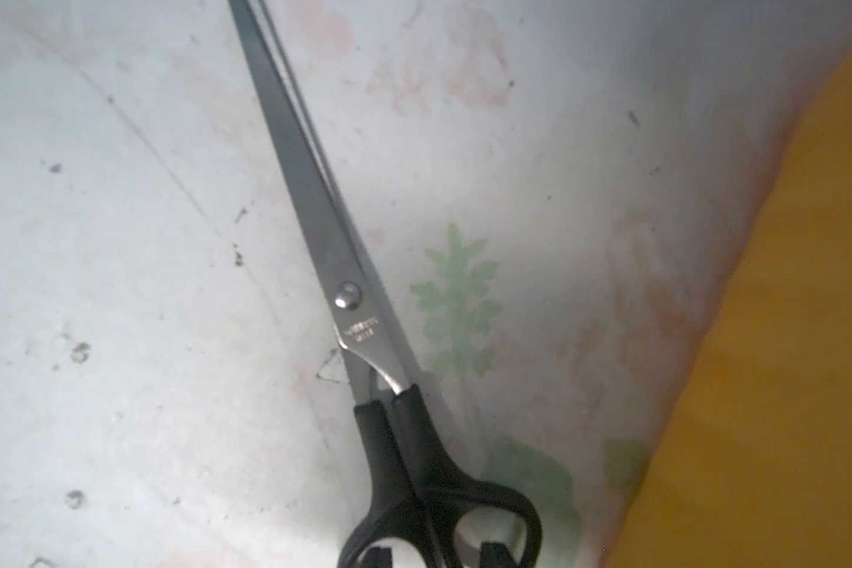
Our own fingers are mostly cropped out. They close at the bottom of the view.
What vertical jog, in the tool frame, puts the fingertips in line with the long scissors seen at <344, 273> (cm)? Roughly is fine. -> In the tool frame, the up-or-down offset from the tool line to the long scissors seen at <344, 273> is 6 centimetres up.
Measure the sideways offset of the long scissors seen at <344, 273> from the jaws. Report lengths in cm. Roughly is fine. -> To be in line with the long scissors seen at <344, 273>, the fingertips should slide 2 centimetres to the left.
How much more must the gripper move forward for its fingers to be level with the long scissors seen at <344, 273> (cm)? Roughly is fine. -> The gripper's remaining advance to be level with the long scissors seen at <344, 273> is 3 centimetres.
